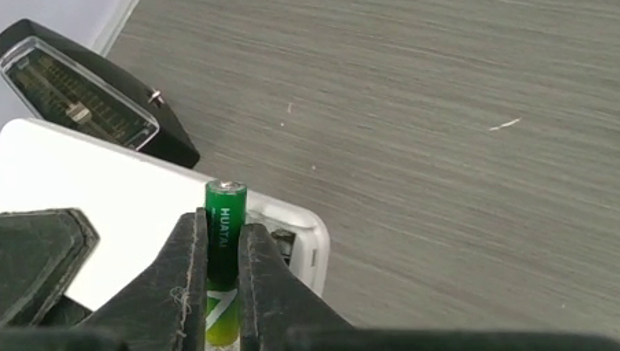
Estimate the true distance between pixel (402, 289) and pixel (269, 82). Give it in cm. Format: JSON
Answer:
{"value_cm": 23.6}
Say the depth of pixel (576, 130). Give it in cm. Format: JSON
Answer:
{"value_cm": 48.3}
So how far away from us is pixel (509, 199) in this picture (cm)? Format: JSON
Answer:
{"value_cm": 47.5}
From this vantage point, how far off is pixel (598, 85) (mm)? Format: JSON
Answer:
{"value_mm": 492}
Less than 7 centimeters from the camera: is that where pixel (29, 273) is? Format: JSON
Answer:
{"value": false}
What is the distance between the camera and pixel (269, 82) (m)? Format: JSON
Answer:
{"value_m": 0.578}
